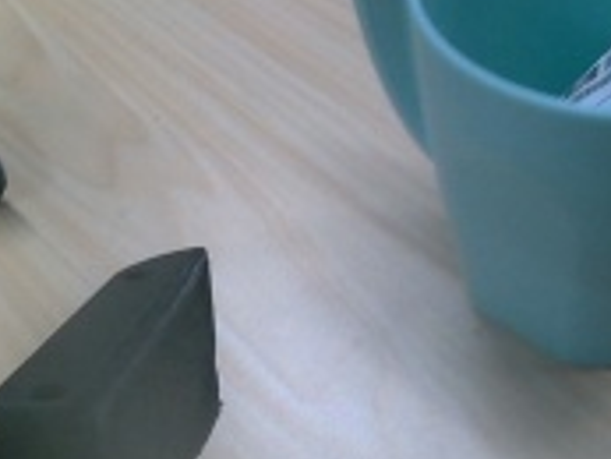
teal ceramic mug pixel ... (605, 125)
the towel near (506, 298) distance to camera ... Not in this picture
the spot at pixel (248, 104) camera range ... 29.5 cm
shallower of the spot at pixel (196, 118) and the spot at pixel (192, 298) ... The spot at pixel (192, 298)
